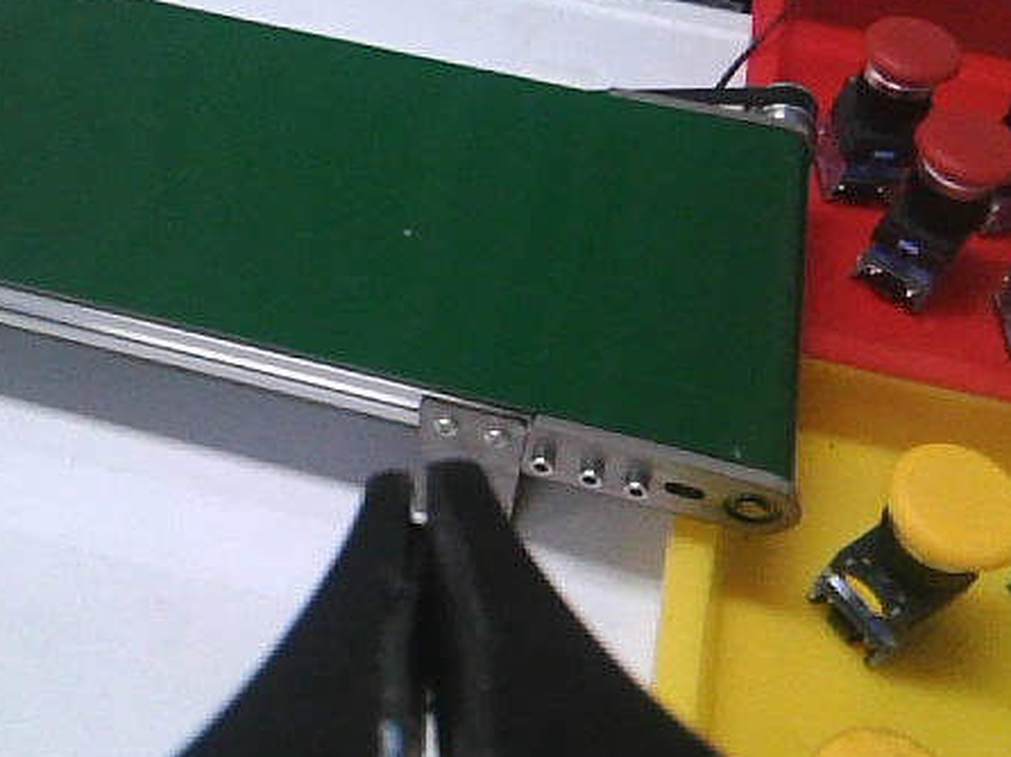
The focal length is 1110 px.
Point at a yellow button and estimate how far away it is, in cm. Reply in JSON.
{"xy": [957, 513], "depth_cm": 30.7}
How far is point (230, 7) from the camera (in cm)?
56.5
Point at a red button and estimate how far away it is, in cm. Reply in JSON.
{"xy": [912, 50], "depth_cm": 43.5}
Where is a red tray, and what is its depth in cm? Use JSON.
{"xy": [948, 345], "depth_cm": 43.8}
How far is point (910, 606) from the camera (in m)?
0.329
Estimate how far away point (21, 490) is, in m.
0.388
